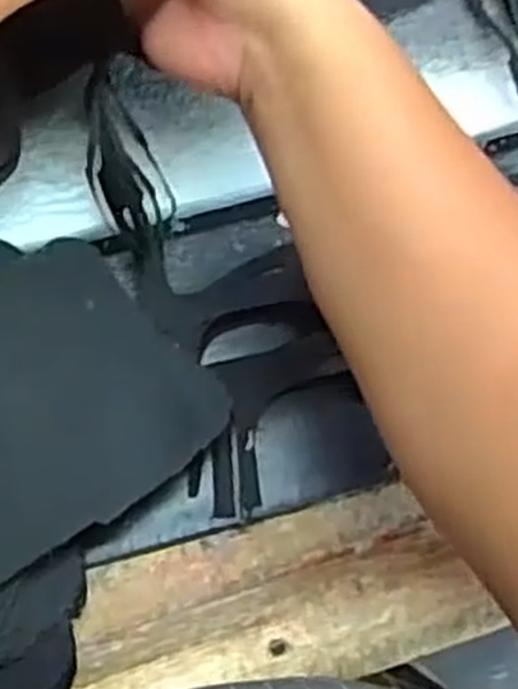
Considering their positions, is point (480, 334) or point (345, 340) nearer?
point (480, 334)

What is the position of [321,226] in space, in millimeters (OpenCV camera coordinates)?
(22, -42, 355)

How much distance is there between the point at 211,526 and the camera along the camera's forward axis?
436 millimetres

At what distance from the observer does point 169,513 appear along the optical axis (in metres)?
0.43

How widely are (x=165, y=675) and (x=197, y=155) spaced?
220 millimetres

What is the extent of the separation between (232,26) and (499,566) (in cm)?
20.9

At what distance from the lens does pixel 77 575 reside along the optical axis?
41.0 cm

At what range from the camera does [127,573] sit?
0.44 m

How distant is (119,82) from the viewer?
0.43 metres

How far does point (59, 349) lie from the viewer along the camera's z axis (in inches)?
15.71

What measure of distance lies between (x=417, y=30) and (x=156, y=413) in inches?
8.43

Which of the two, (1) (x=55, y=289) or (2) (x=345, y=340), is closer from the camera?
(2) (x=345, y=340)

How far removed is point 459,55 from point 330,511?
0.22m

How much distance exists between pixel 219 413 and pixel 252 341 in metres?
0.06

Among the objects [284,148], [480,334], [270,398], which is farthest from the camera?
[270,398]

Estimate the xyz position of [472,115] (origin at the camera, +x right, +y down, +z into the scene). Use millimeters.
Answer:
(99, -107, 466)

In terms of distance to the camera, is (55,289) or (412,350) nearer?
(412,350)

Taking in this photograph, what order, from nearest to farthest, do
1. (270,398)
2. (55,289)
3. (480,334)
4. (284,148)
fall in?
(480,334) < (284,148) < (55,289) < (270,398)

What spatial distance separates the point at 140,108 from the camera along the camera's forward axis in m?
0.43

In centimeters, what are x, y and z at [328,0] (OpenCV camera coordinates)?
(2.4, -12.1, 34.3)

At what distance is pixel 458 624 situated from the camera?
0.42 meters

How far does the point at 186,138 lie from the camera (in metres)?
0.43

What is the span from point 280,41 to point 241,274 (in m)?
0.14
